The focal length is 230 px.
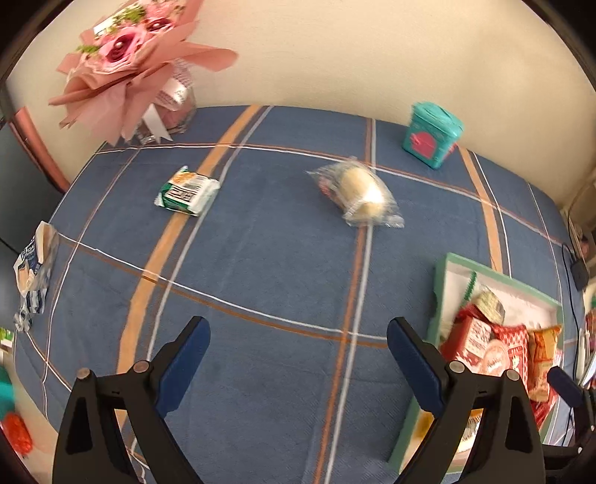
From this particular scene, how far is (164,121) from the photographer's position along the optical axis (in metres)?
0.32

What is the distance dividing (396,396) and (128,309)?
11.84 inches

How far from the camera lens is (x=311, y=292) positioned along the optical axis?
0.727 ft

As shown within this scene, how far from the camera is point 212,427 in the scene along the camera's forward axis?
16.0 cm

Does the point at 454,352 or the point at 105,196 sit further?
the point at 105,196

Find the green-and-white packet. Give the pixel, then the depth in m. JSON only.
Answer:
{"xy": [188, 192], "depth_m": 0.250}

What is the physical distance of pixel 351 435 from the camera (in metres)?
0.16

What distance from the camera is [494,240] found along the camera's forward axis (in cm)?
24.5

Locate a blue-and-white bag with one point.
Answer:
[32,268]

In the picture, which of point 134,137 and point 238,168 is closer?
point 238,168

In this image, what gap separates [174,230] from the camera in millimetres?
254

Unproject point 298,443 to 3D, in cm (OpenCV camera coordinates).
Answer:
(0.1, 17.0, 15.6)

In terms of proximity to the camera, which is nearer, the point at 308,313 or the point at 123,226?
the point at 308,313

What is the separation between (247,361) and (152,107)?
38.9 centimetres

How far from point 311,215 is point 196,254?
139 mm

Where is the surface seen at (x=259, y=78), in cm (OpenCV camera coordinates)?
(-7.6, -36.3, 36.1)

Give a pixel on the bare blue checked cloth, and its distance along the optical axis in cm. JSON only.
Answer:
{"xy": [261, 268], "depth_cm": 23.2}

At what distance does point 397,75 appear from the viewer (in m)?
0.30

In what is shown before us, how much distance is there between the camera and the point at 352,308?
0.21m

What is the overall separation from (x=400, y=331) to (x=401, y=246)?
0.562ft
